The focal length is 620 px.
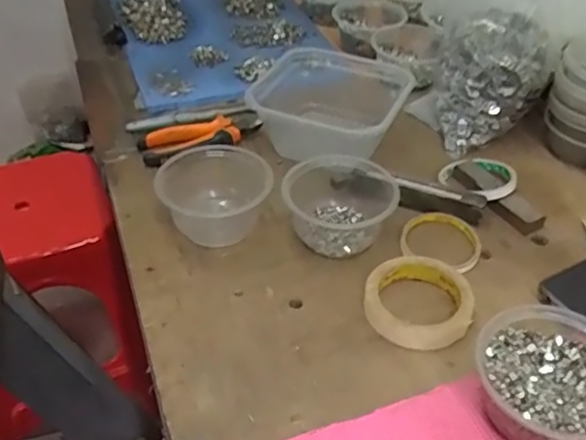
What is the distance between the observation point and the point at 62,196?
3.614 ft

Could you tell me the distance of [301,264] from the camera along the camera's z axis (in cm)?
61.7

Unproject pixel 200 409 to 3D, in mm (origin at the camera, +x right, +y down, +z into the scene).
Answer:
(-74, 151, 495)

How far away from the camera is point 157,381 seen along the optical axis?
521 millimetres

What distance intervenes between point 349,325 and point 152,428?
0.69m

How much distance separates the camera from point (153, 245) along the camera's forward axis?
63.6 cm

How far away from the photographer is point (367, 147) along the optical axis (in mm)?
708

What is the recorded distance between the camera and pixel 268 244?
2.100 feet

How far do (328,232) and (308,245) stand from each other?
2.5 cm

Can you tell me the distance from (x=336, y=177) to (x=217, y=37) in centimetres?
39.7

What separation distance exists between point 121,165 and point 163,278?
0.669 feet

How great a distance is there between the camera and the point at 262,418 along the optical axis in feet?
1.60

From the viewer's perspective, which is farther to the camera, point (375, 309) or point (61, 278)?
point (61, 278)

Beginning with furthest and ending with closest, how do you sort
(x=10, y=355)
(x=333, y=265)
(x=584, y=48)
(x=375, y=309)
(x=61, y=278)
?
(x=61, y=278), (x=10, y=355), (x=584, y=48), (x=333, y=265), (x=375, y=309)

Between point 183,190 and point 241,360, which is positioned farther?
point 183,190

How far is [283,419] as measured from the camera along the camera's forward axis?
1.606 ft

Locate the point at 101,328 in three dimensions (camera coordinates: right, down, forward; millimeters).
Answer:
(-419, 237, 1371)

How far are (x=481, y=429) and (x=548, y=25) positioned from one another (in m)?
0.51

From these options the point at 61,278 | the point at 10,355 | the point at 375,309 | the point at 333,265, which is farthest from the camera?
the point at 61,278

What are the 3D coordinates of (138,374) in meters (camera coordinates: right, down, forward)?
(-0.291, 0.292, 1.176)

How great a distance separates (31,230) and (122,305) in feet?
0.64

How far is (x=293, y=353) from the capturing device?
533 millimetres
